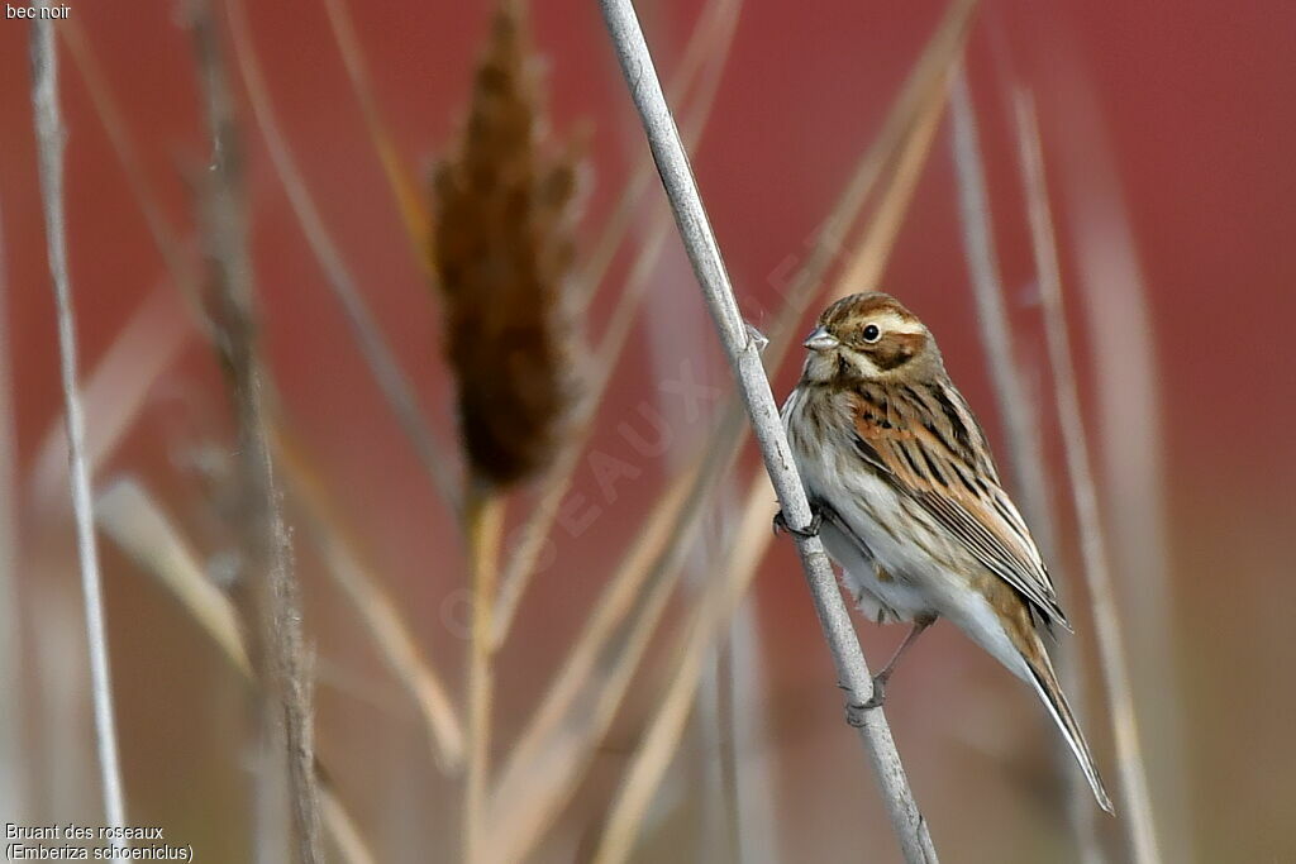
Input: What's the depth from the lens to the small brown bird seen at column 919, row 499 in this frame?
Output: 24.0 inches
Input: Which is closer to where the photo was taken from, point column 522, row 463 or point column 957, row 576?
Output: point column 522, row 463
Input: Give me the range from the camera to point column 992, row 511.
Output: 24.2 inches
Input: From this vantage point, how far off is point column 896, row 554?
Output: 23.9 inches
